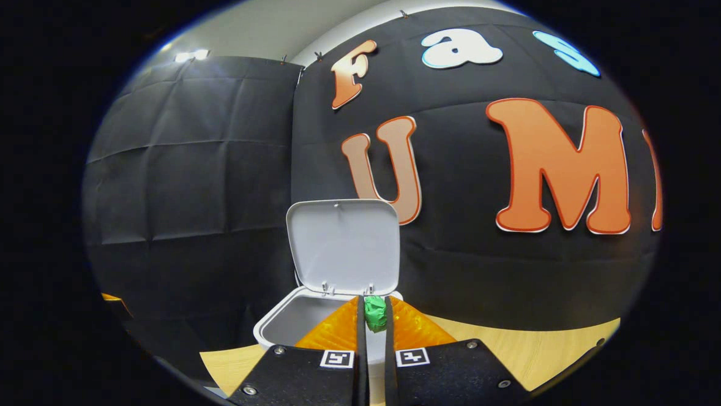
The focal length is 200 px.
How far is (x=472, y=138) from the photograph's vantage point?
345mm

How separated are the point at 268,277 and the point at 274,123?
808 millimetres

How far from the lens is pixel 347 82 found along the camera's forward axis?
60.0 centimetres

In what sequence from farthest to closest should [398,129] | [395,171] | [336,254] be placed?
[395,171] > [398,129] > [336,254]

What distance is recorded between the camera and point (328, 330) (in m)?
0.081

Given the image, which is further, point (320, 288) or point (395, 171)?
point (395, 171)

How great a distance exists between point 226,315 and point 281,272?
42.5cm

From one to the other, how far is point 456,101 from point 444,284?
0.519 metres

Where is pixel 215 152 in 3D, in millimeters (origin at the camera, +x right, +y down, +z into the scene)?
(-622, -259, 646)

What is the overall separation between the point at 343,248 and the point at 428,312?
1.385 ft

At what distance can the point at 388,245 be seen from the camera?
1.018ft

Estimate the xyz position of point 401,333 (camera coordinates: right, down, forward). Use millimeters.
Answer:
(21, 76, 78)

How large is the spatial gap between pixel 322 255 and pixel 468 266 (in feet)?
1.116

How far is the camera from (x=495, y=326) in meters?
0.341

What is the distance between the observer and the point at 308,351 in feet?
0.185

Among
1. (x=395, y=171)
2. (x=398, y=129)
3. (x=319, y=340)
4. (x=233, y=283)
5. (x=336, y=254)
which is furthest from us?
(x=233, y=283)

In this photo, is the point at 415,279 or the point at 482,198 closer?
the point at 482,198

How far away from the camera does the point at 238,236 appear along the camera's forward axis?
70.8cm

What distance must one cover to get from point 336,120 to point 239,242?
684 millimetres

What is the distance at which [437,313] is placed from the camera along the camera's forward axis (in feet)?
1.567

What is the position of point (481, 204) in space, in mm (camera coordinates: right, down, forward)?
(255, -1, 357)

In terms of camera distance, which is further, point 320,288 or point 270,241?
point 270,241

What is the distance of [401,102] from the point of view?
1.482 feet
